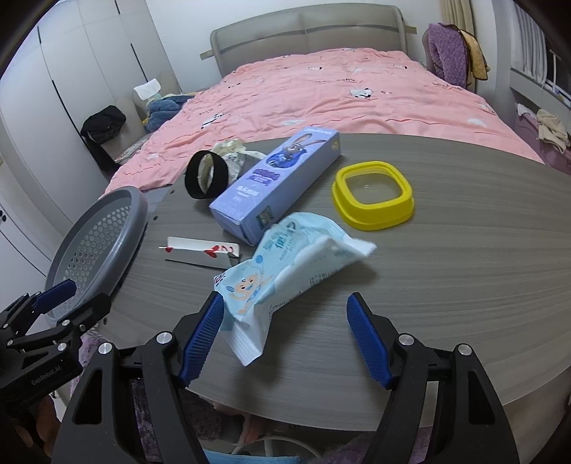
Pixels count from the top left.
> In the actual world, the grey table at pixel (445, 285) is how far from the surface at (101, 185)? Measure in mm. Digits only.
1992
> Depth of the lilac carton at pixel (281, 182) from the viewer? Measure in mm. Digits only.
174
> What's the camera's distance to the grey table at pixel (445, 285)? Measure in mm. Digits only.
121
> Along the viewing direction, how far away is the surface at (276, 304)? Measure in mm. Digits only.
121
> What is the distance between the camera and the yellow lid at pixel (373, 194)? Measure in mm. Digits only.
186
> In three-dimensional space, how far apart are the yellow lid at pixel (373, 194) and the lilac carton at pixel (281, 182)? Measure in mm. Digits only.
84
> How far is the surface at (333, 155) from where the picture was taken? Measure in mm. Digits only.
218
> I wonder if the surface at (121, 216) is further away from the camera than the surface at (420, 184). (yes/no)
Yes.
